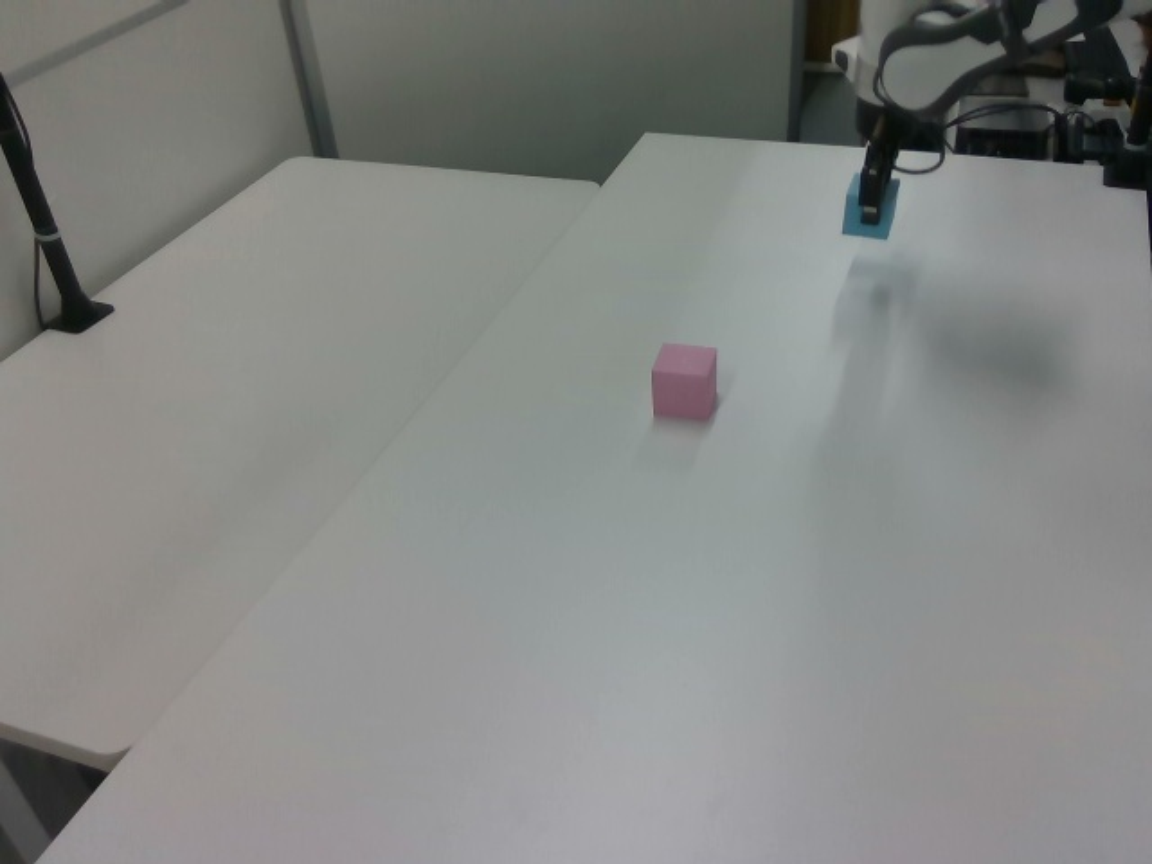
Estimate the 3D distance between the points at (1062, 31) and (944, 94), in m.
0.13
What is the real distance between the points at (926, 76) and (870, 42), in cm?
15.2
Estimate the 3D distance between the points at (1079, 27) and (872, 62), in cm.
28.0
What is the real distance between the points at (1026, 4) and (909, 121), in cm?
29.1
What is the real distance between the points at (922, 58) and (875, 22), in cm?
13.1
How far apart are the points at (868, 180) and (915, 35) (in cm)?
24.5
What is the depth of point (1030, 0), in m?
1.02
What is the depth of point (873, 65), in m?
1.26
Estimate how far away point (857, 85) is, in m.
1.30
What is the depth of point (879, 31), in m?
1.22
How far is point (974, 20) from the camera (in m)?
1.06
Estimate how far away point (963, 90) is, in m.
1.12
